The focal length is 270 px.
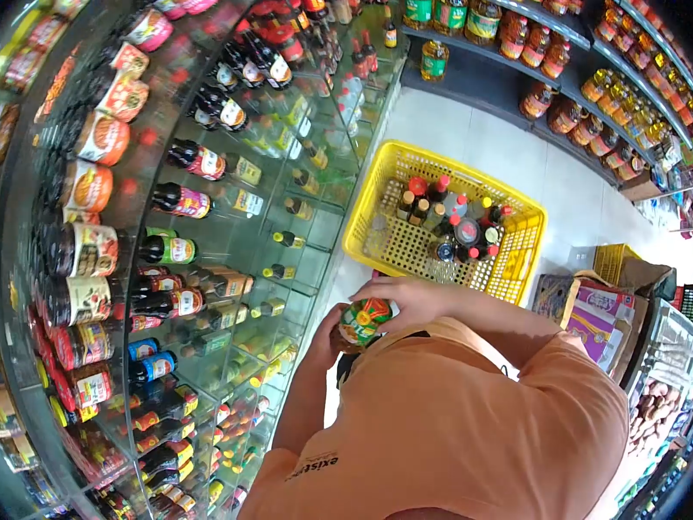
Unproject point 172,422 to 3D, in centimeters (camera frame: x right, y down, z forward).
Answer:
(-47.1, 44.8, 51.0)

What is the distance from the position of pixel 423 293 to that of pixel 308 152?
753 mm

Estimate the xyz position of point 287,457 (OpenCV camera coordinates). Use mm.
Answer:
(-98, 342, 360)

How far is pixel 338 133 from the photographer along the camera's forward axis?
102.8cm

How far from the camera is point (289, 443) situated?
0.451 meters

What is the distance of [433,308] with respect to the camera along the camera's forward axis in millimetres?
394

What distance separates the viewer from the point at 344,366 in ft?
2.625

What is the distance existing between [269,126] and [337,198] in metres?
0.690

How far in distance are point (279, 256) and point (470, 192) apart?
101.9 cm

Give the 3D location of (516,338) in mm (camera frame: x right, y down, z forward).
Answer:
(257, 116, 329)

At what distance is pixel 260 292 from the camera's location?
132.4cm

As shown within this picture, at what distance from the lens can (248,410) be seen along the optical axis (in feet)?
3.641

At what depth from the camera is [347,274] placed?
161.8cm

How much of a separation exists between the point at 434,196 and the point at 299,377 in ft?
2.290

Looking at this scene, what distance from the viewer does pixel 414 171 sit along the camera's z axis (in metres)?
0.862

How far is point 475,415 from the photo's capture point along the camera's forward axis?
217 mm
